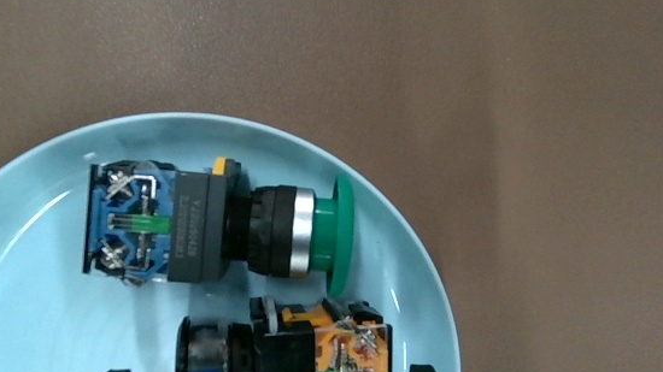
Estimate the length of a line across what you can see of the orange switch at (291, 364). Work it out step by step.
Physical size ≈ 6.6 cm
Edges: (177, 361), (389, 367)
Apparent size = sqrt((389 - 177)^2 + (367 - 361)^2) = 212 px
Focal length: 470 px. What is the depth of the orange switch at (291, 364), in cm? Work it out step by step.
Depth = focal length * physical size / apparent size = 470 * 6.6 / 212 = 14.6 cm
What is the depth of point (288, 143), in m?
0.148
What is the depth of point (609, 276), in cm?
18.2
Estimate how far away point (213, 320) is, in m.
0.149
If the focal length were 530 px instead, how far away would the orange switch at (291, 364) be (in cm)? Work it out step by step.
Depth = focal length * physical size / apparent size = 530 * 6.6 / 212 = 16.5 cm
